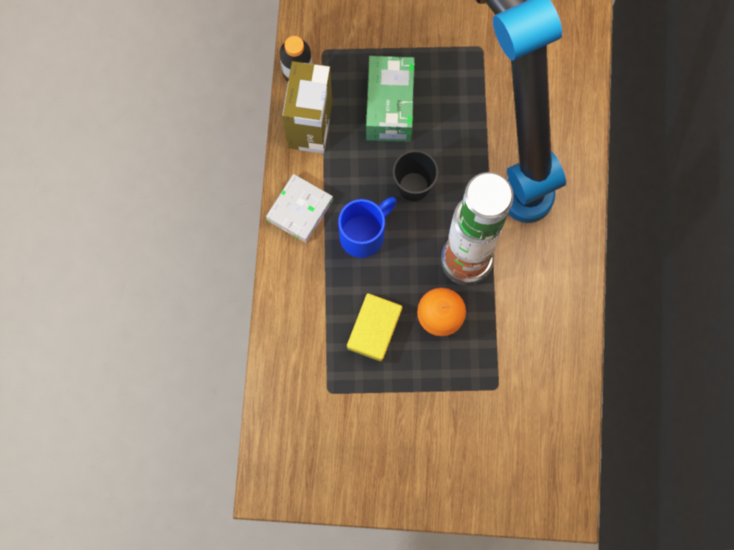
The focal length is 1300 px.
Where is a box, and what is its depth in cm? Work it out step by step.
Position in the image: (299, 208)
Opposite edges: (285, 231), (313, 185)
Size in pixels = sqrt((313 - 285)**2 + (231 - 185)**2) = 54 px
Actual size ~ 9.0 cm
Distance from the camera = focal length * actual size / size in pixels = 1300 * 9.0 / 54 = 216.7 cm
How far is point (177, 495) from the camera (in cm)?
267.1
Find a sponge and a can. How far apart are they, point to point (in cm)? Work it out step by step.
Sponge: at (374, 327), depth ~ 207.9 cm
Can: at (485, 205), depth ~ 176.4 cm
Gap across the image ~ 23.2 cm
Depth gap = 207.9 - 176.4 = 31.5 cm
Total distance = sqrt(gap across the image**2 + depth gap**2) = sqrt(23.2**2 + 31.5**2) = 39.1 cm
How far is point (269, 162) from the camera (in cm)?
217.5
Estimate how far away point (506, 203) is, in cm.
176.5
